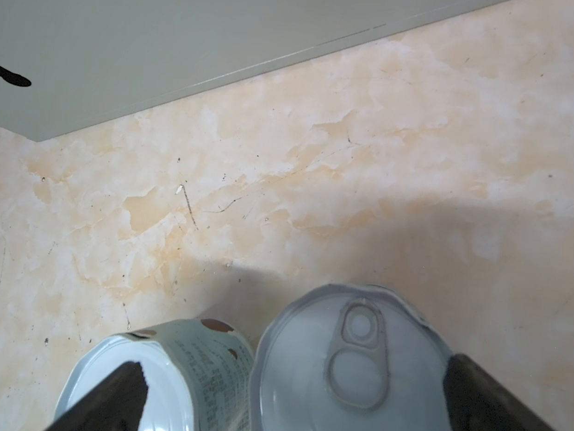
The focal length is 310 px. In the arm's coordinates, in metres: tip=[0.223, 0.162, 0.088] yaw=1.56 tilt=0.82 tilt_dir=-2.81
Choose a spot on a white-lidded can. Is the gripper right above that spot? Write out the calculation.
White-lidded can: pixel (347, 375)
Spot straight below the gripper: (307, 362)
Error right in the picture ≈ 0.014 m
Error up in the picture ≈ -0.003 m
Picture right, in the arm's axes = (cos(yaw), sin(yaw)) = (cos(1.56), sin(1.56)) = (0.011, 1.000)
Picture up, in the arm's axes = (-sin(yaw), cos(yaw)) = (-1.000, 0.011)
Move = error right × picture right + error up × picture up = 0.014 × (0.011, 1.000) + (-0.003) × (-1.000, 0.011) = (0.003, 0.014) m
Target = tip + move = (0.223, 0.162) + (0.003, 0.014) = (0.226, 0.176) m
Length of the move = √(0.003² + 0.014²) = 0.014 m
Lined up (within 0.02 m)? 0.014 < 0.02, so yes
